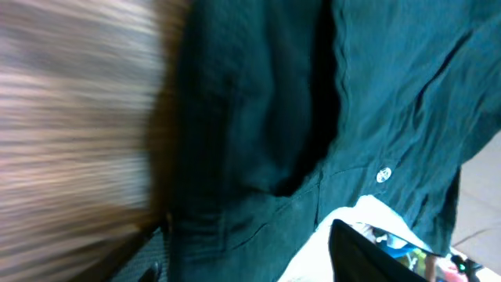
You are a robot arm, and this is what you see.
Say whether the black garment near (x=340, y=89) is less than 5 cm from the pincer tips.
Options: No | Yes
No
